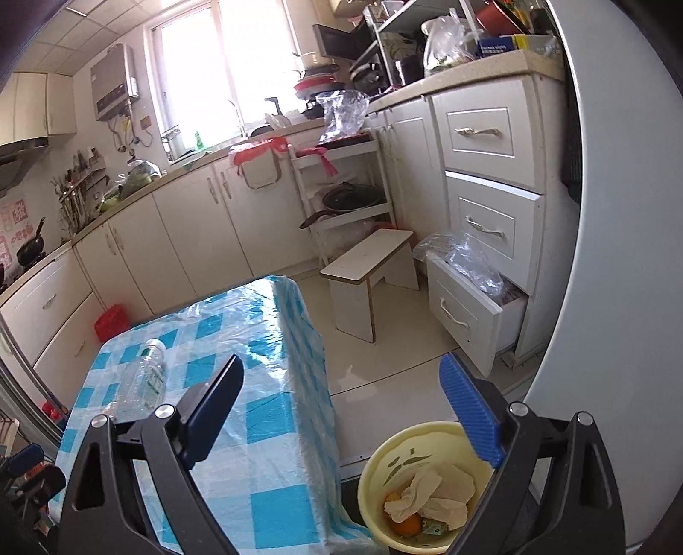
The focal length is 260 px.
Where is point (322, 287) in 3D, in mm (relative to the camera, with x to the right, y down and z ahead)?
(-94, 3, 1295)

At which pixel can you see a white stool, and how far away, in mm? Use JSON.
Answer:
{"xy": [367, 264], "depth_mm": 838}

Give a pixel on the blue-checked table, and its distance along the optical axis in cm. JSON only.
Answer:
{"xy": [272, 469], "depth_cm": 19.0}

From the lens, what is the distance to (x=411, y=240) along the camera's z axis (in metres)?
1.04

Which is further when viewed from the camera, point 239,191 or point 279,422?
point 239,191

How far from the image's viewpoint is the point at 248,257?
1.33m

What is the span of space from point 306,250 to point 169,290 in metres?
0.85

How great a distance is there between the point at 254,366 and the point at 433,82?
712 mm

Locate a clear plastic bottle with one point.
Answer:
[145,380]

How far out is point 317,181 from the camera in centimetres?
113.9

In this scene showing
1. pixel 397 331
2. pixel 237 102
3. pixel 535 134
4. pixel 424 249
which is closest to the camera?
pixel 535 134

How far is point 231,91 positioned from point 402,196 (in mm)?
1420

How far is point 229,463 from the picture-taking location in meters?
0.20

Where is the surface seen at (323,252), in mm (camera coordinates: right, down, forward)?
(-79, -154, 1188)

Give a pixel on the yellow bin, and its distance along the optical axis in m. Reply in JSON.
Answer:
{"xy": [392, 465], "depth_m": 0.386}

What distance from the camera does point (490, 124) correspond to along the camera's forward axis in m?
0.39

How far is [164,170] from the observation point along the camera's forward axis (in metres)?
1.40

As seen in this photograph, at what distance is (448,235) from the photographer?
0.65 metres

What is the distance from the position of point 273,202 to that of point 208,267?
0.51m

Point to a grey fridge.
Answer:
(619, 299)

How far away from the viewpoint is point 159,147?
131.6cm

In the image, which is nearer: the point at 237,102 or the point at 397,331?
the point at 397,331
